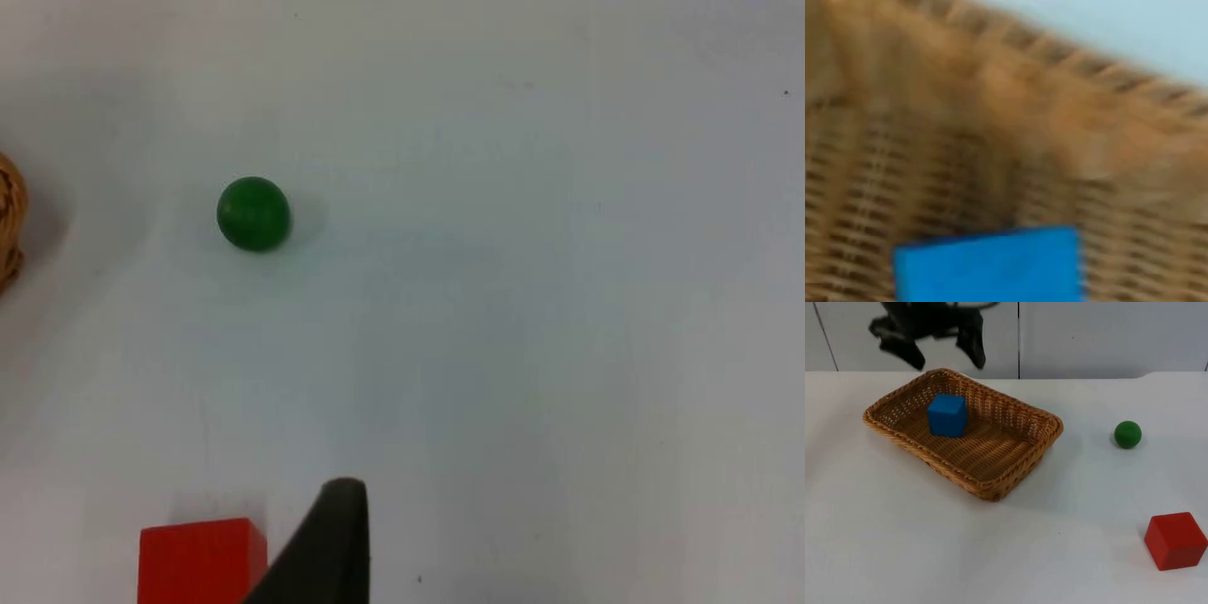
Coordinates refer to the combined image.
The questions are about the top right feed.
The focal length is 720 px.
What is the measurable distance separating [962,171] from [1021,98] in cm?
4.2

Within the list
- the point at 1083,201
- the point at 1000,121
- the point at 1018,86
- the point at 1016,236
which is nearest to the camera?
the point at 1016,236

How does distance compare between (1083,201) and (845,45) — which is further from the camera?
(1083,201)

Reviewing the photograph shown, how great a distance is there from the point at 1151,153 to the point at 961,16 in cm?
8.1

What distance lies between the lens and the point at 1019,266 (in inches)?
7.97

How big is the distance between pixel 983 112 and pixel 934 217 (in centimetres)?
4.1

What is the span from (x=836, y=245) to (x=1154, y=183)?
0.114 m

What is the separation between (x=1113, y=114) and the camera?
0.742 ft

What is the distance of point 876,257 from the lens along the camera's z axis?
0.807 ft

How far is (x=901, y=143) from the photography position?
25.2 centimetres

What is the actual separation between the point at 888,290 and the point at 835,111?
0.064 m

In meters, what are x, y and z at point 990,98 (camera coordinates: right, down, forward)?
(-0.005, -0.017, 0.234)

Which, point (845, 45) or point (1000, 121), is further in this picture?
point (1000, 121)

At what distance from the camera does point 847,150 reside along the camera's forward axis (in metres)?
0.246

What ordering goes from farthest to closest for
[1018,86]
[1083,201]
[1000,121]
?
[1083,201] > [1000,121] > [1018,86]

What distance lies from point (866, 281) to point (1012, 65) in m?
0.091

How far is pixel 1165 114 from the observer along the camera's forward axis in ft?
0.716

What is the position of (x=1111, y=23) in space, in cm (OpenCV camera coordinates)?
(4.0, -4.9, 28.5)

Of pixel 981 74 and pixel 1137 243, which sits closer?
pixel 981 74

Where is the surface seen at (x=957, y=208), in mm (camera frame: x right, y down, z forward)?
(-17, 20, 254)

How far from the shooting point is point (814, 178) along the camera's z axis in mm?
243

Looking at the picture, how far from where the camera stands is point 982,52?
0.688 feet

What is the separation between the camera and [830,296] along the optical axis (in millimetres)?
242
